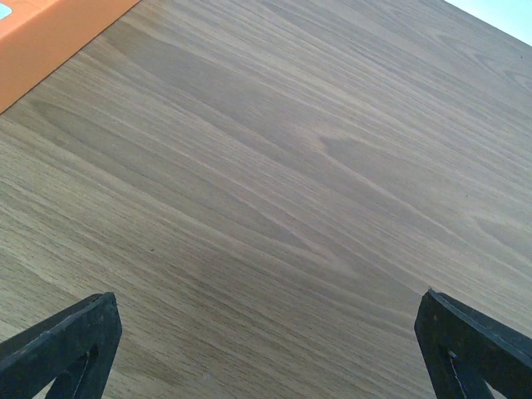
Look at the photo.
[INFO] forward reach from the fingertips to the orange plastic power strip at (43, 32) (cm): 10.9
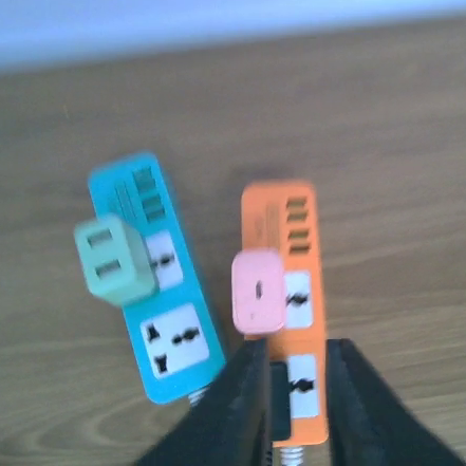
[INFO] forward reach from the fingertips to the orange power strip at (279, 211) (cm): 17.6
